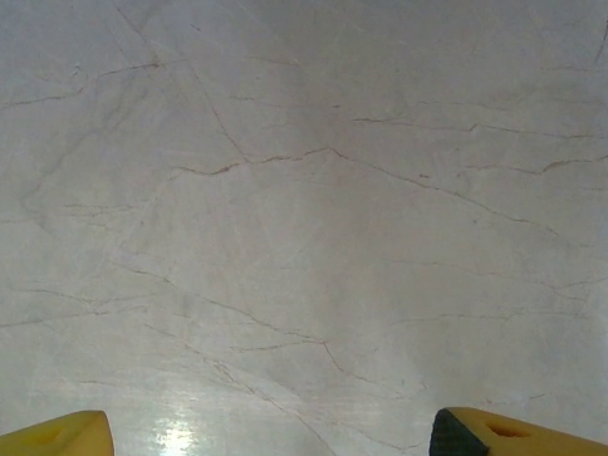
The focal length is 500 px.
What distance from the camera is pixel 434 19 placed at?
21.1cm

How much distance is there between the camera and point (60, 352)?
0.23m

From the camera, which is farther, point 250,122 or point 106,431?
point 250,122

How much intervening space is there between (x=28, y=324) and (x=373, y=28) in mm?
206

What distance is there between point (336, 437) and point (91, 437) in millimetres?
169

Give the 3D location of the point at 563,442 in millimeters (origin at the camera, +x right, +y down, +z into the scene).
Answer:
(39, 33, 76)

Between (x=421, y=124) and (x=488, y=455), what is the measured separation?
0.532 ft

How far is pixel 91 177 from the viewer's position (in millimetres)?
217

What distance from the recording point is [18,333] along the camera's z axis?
22.4 cm

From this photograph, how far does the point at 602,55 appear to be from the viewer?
212 mm

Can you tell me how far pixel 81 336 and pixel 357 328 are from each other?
0.13m

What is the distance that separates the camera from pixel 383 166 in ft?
0.71

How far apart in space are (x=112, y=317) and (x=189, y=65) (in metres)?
0.12

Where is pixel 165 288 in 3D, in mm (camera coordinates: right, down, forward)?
(-64, 28, 221)

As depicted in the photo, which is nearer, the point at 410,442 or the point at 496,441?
the point at 496,441

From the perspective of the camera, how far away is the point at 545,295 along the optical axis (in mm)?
221

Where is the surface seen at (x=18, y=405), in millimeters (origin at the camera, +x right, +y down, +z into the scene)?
(-140, 87, 227)

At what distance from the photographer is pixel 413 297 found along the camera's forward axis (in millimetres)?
221

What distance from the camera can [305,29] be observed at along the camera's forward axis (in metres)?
0.21

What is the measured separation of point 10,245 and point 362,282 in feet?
0.54

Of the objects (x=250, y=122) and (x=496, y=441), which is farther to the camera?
(x=250, y=122)
